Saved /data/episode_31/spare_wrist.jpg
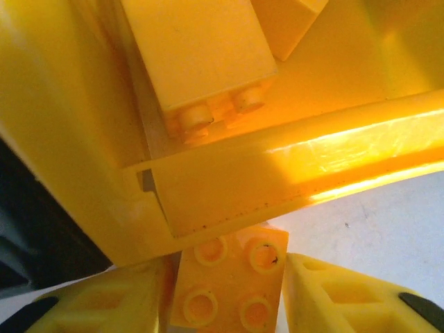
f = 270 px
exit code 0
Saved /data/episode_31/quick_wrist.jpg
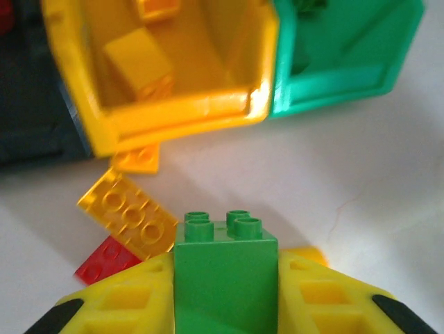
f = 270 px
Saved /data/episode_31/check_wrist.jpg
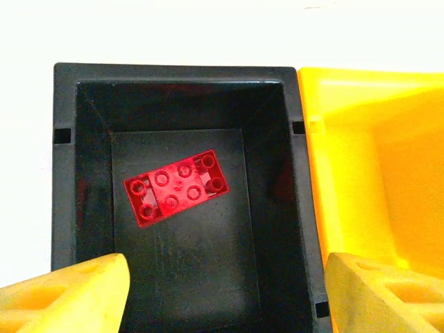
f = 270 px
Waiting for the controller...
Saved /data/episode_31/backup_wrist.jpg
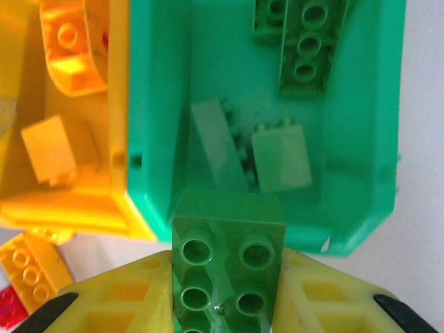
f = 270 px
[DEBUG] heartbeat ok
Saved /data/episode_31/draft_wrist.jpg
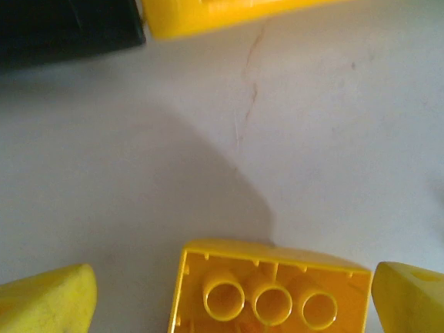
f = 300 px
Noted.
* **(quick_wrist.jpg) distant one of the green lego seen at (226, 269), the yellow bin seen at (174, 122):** the yellow bin
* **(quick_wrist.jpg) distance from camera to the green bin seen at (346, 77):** 20.9 cm
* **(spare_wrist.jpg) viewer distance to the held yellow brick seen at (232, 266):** 7.9 cm
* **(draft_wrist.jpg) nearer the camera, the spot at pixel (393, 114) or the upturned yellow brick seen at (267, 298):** the upturned yellow brick seen at (267, 298)
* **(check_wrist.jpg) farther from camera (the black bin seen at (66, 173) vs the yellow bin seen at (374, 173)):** the yellow bin
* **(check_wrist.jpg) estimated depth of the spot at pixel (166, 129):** 20.0 cm
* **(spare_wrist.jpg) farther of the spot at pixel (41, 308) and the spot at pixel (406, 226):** the spot at pixel (406, 226)
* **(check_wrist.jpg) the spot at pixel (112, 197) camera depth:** 18.4 cm
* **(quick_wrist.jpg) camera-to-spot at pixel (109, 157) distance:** 20.0 cm
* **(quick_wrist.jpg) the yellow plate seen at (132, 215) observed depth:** 17.5 cm
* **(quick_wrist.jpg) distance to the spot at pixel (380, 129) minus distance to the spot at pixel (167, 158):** 5.0 cm
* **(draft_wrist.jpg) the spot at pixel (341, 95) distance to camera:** 12.3 cm
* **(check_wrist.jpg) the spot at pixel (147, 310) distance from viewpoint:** 18.0 cm
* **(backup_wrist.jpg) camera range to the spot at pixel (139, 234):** 17.5 cm
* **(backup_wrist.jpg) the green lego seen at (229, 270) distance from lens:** 7.6 cm
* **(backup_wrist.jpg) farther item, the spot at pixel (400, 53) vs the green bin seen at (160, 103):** the green bin seen at (160, 103)
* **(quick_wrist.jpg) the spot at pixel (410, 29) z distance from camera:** 20.0 cm
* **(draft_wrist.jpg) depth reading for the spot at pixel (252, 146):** 11.8 cm
